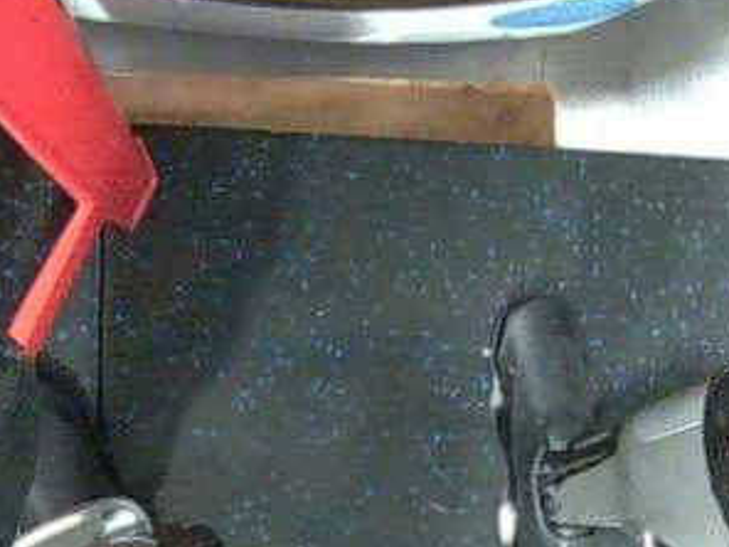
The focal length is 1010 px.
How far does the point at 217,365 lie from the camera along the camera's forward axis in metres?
0.66

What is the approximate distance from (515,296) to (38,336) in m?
0.34

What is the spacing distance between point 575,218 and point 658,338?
111 millimetres

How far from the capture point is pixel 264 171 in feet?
2.21

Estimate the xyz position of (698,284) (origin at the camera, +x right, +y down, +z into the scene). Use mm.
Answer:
(246, 8, 762)

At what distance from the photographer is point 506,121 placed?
0.80m

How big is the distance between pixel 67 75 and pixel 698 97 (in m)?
0.63

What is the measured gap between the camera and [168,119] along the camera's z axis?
28.62 inches

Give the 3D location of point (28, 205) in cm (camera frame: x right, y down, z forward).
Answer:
(-21.8, -4.5, 63.0)

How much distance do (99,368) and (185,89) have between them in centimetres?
22.1

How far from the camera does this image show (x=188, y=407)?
25.88 inches

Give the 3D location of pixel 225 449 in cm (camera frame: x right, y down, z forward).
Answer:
(-9.4, 11.8, 66.4)

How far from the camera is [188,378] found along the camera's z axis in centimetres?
65.7

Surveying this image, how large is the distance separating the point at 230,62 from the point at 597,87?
38.2cm

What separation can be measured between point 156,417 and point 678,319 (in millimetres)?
388

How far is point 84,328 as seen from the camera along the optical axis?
0.64 metres

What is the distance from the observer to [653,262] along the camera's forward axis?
2.462 feet

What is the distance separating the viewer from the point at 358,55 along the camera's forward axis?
2.582 feet
